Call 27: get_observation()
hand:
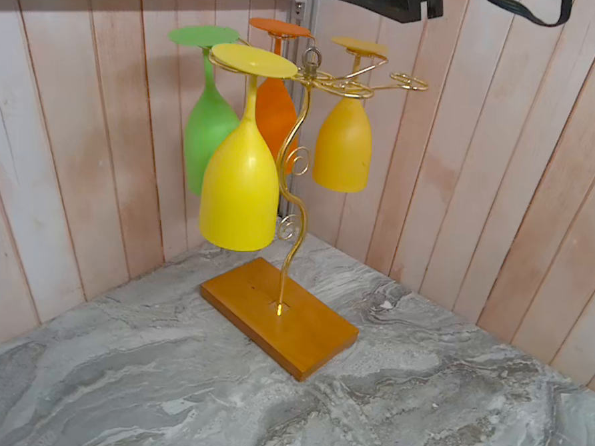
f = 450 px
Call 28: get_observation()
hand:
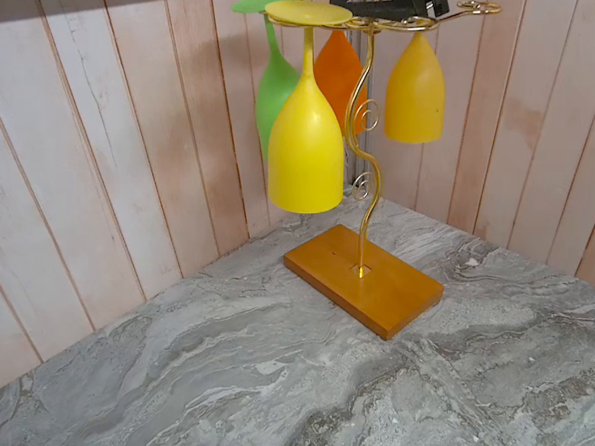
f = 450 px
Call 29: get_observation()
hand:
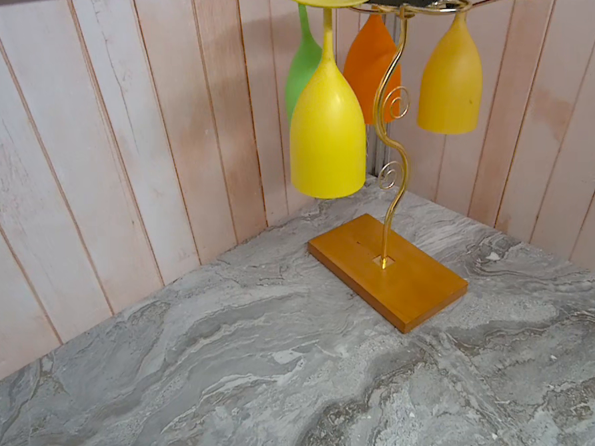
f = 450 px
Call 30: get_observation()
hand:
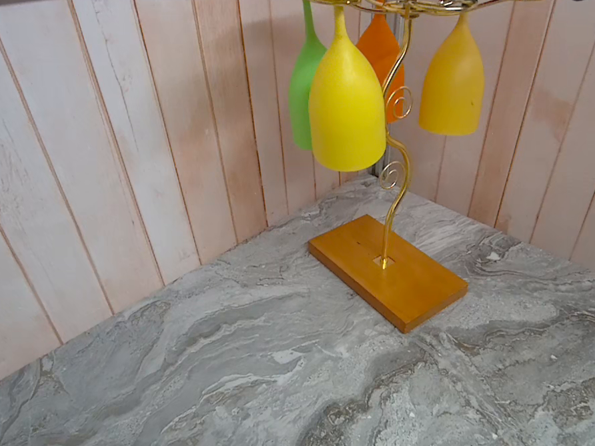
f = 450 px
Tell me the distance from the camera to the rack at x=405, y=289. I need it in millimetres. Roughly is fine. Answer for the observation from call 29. 588 mm
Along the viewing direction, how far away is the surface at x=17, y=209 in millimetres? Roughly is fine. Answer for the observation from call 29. 522 mm
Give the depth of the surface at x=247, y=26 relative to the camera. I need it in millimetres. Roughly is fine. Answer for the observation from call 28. 687 mm
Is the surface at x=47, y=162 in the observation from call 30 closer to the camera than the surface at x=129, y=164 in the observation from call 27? yep
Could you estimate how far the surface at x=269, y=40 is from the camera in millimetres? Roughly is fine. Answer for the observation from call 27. 800 mm
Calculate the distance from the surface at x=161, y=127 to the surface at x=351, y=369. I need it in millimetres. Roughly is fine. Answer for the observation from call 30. 372 mm
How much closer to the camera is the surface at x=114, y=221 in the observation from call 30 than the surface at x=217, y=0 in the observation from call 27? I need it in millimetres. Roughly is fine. 95 mm
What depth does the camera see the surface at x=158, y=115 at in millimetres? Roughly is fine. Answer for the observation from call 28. 624 mm
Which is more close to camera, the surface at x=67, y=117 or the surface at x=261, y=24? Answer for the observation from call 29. the surface at x=67, y=117
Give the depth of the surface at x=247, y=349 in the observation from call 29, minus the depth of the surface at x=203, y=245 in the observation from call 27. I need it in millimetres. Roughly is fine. -252 mm
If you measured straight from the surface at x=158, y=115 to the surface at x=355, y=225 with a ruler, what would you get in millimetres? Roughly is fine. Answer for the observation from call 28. 349 mm
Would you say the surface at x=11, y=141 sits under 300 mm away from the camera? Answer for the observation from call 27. nope
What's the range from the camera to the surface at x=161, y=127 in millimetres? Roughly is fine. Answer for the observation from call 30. 611 mm
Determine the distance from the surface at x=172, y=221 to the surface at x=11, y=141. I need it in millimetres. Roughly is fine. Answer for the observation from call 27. 258 mm
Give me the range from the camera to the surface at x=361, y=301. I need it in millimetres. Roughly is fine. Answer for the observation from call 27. 720 mm
